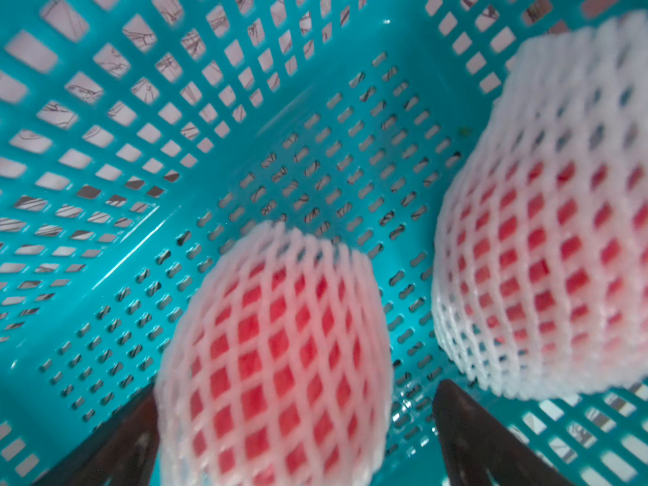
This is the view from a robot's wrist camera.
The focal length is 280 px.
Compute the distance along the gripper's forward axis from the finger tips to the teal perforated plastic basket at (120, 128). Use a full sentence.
The approach depth from the fingertips to the teal perforated plastic basket at (120, 128) is about 1.4 inches.
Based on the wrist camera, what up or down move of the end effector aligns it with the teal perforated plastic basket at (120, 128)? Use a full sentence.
In the gripper's frame, the teal perforated plastic basket at (120, 128) sits relative to its pointing line, up or down, at 3.1 inches up.
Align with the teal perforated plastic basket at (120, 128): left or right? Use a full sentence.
The side of the gripper that the teal perforated plastic basket at (120, 128) is on is the left.
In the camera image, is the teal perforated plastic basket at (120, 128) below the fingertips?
No.
